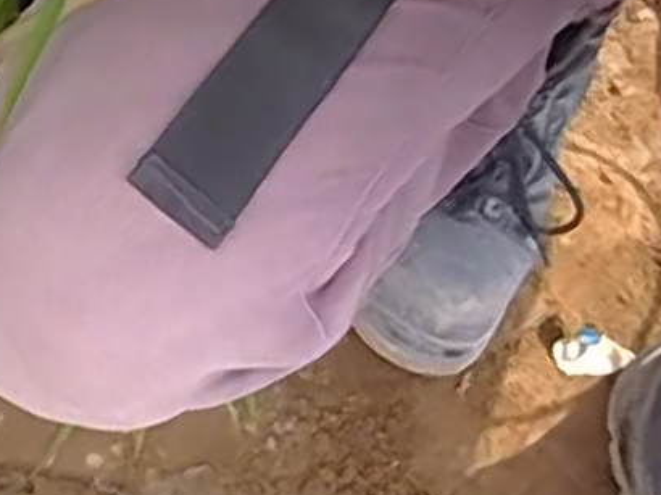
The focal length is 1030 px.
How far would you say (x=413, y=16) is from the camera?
343 mm

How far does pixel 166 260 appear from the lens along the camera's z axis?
27.8 centimetres

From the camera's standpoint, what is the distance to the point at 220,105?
0.29 m

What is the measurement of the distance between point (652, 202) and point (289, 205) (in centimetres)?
45.5

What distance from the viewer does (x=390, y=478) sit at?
0.60 metres

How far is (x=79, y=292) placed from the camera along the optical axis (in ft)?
0.90

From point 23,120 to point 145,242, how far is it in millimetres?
52

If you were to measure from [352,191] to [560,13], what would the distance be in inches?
6.51

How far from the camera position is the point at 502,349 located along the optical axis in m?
0.65

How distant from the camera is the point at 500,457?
612 mm

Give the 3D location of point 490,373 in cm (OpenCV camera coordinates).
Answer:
(9.3, 7.4, 63.8)

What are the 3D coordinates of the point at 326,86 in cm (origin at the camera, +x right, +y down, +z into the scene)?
(-0.2, -4.9, 31.5)

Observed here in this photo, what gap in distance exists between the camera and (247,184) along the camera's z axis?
0.29m

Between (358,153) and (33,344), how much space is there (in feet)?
0.38

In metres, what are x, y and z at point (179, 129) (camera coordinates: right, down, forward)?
(-0.042, -0.033, 0.285)

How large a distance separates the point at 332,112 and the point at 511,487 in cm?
34.9

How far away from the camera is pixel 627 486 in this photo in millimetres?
576
